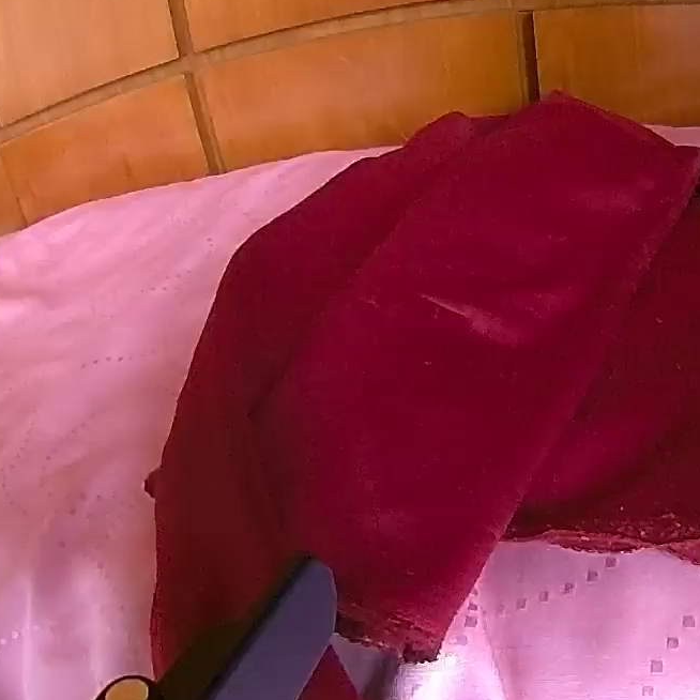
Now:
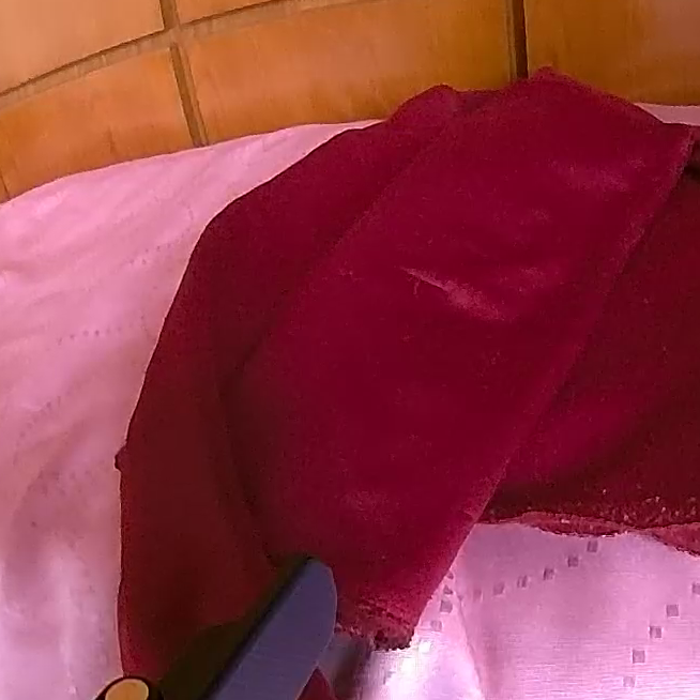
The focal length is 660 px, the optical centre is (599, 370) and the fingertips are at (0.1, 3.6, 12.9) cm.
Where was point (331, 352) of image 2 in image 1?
[359, 378]
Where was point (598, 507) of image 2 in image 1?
[616, 524]
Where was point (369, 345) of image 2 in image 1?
[395, 370]
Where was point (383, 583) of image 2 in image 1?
[410, 598]
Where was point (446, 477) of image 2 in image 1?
[469, 497]
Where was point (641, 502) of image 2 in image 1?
[657, 518]
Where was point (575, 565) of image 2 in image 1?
[594, 580]
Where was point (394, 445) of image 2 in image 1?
[420, 467]
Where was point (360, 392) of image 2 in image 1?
[386, 416]
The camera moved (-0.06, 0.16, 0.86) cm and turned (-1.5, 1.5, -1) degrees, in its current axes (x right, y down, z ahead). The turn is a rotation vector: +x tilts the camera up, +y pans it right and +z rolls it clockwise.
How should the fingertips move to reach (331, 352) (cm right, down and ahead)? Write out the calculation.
In image 1: (359, 378)
Lens distortion: too large to triangulate
Depth by eye ≈ 23.9 cm
Right of the camera ≈ -10.3 cm
Down from the camera ≈ -0.7 cm
From the fingertips = (right, down, depth) - fingertips = (-10.3, -0.7, 23.9) - (0.1, 3.6, 12.9) = (-10.4, -4.3, 11.0) cm
Is that point where the fingertips would close? no
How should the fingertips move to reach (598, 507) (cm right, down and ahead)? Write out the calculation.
In image 1: (616, 524)
Lens distortion: small
Without the rotation = (616, 524) rotated by (1.5, -1.5, 1) degrees = (596, 506)
Disparity in x = 596 - 598 = -2 px, too small to triangulate
Depth by eye ≈ 21.6 cm
Right of the camera = (x - centre x) * depth / focal length = (598 - 599) * 21.6 / 660 = 0.0 cm
Down from the camera = (y - centre y) * depth / focal length = (507 - 370) * 21.6 / 660 = 4.5 cm
From the fingertips = (right, down, depth) - fingertips = (0.0, 4.5, 21.6) - (0.1, 3.6, 12.9) = (-0.1, 0.9, 8.7) cm
Is that point where the fingertips would close? no
